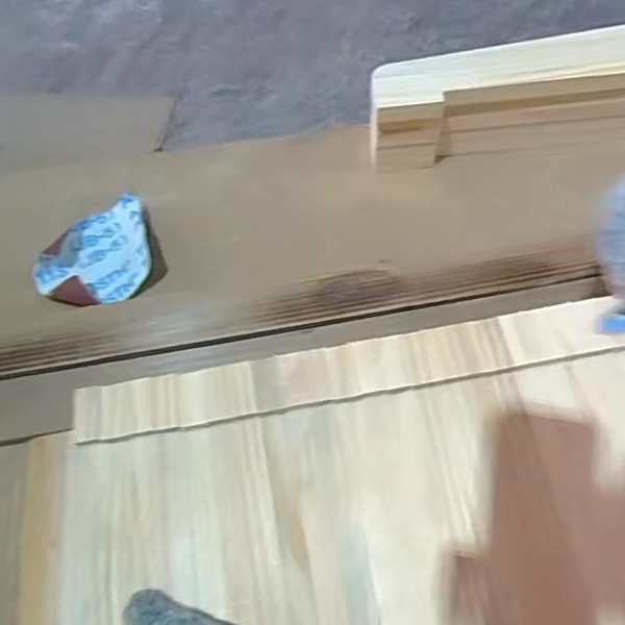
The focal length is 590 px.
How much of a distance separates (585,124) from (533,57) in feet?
0.262

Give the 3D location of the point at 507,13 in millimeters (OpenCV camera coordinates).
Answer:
(641, -983, 1938)

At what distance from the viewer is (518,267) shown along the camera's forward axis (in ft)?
1.491

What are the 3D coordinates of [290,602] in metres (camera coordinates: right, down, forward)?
(-0.012, 0.151, 0.308)

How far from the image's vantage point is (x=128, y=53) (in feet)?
6.057

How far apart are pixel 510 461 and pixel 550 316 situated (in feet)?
0.299

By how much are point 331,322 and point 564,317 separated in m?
0.164

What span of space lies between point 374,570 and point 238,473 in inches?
3.60

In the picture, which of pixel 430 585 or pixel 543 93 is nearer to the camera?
pixel 430 585

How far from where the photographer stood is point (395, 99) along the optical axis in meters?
0.465

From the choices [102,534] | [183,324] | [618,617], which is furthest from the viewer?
[183,324]

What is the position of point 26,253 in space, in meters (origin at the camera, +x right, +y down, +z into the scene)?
(-0.252, -0.052, 0.521)

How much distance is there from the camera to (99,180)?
543 mm

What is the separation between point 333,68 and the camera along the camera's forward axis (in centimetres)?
177.4

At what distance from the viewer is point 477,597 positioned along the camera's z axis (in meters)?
0.303

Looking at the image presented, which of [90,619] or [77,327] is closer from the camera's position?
[90,619]

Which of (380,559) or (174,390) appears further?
(174,390)

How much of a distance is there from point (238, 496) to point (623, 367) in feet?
0.778

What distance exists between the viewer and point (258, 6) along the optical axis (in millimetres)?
2039

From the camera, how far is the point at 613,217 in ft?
1.083

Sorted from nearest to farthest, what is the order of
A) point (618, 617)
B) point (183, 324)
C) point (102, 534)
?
point (618, 617) → point (102, 534) → point (183, 324)

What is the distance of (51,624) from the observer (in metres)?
0.349

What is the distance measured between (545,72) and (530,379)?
0.265 metres
